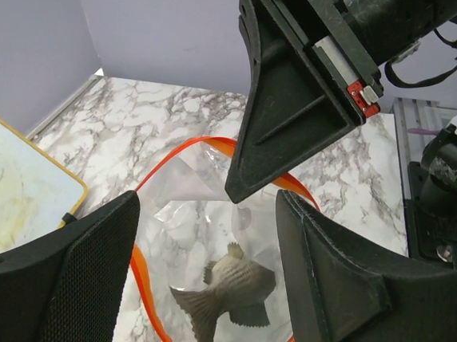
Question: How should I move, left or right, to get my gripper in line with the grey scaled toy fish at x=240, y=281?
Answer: right

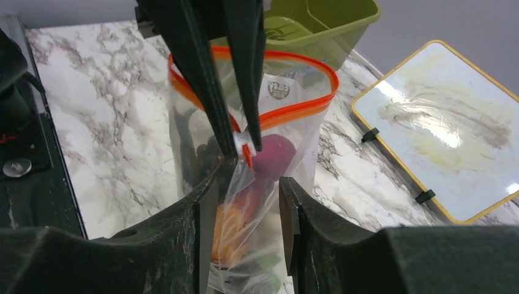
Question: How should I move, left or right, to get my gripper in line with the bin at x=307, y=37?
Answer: right

